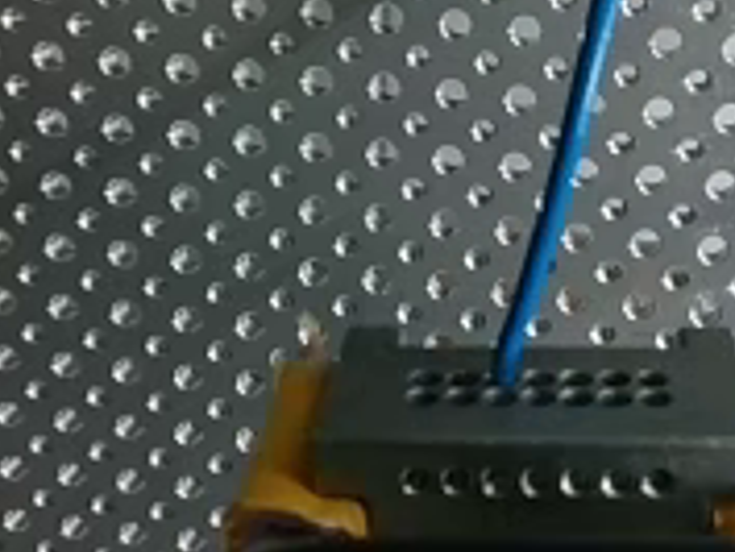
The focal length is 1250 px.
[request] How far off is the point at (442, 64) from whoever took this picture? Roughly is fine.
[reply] 36cm
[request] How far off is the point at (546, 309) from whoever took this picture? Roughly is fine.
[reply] 38cm
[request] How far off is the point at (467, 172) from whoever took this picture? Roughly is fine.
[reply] 36cm
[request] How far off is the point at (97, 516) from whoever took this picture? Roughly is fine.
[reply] 44cm
